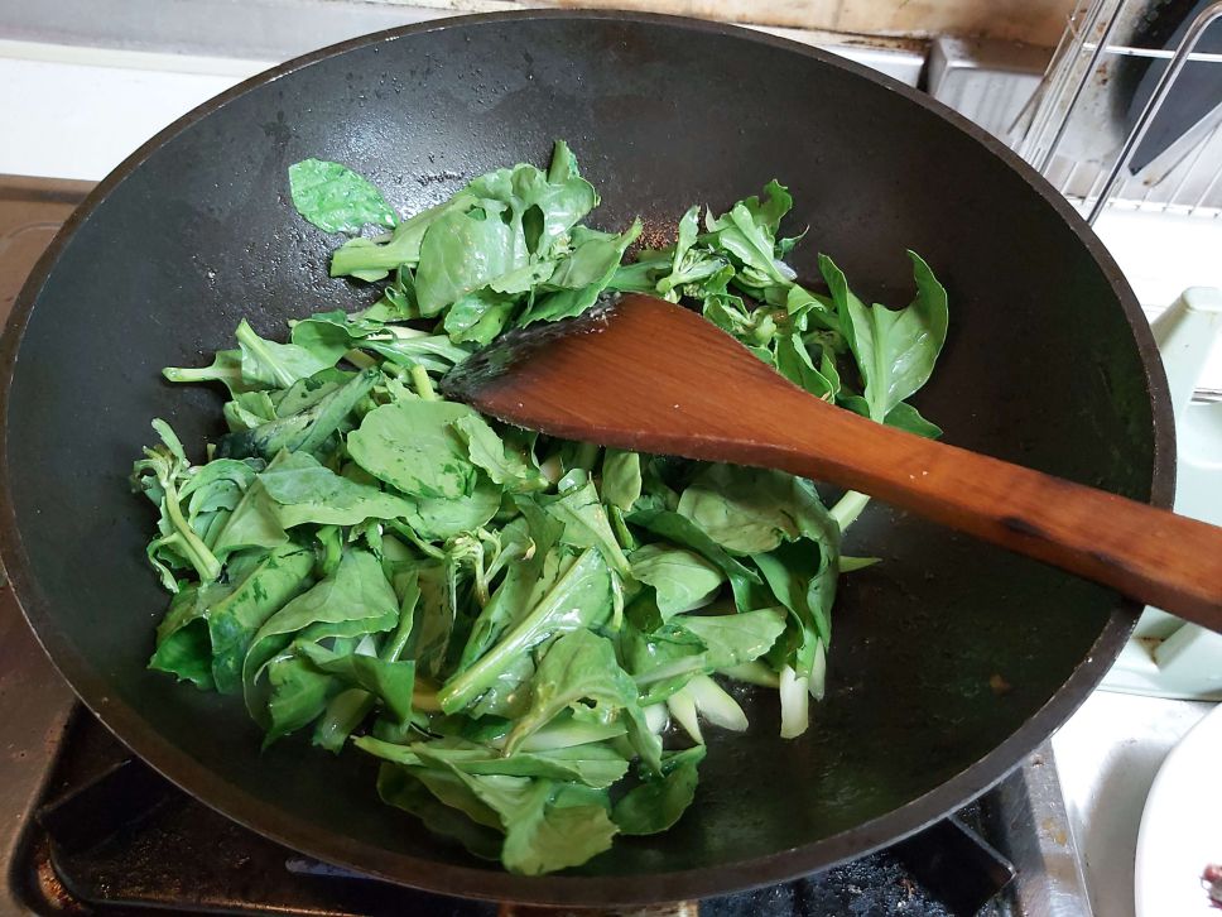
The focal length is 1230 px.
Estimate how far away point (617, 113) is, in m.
0.412
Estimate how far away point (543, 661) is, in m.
0.318
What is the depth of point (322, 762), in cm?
31.3
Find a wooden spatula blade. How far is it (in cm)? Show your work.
Location: (628, 382)
Edge pixels: (453, 370), (832, 408)
Span in pixels = √((832 - 453)² + (408 - 370)²) = 381 px
Actual span ≈ 11.0 cm
Depth = focal length · actual span / span in pixels = 1230 · 11.0 / 381 = 35.5 cm
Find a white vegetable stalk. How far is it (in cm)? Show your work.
Location: (793, 704)
Edge pixels: (792, 666), (794, 738)
Span in pixels = √((794 - 792)² + (738 - 666)²) = 72 px
Actual span ≈ 2.0 cm
Depth = focal length · actual span / span in pixels = 1230 · 2.0 / 72 = 34.2 cm
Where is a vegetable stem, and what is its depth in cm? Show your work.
Location: (515, 639)
Edge pixels: (444, 710), (599, 557)
Span in pixels = √((599 - 444)² + (710 - 557)²) = 218 px
Actual span ≈ 5.6 cm
Depth = focal length · actual span / span in pixels = 1230 · 5.6 / 218 = 31.6 cm
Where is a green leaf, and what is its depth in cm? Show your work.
Location: (514, 764)
Edge pixels: (357, 747), (625, 769)
Span in pixels = √((625 - 357)² + (769 - 747)²) = 269 px
Actual span ≈ 6.6 cm
Depth = focal length · actual span / span in pixels = 1230 · 6.6 / 269 = 30.2 cm
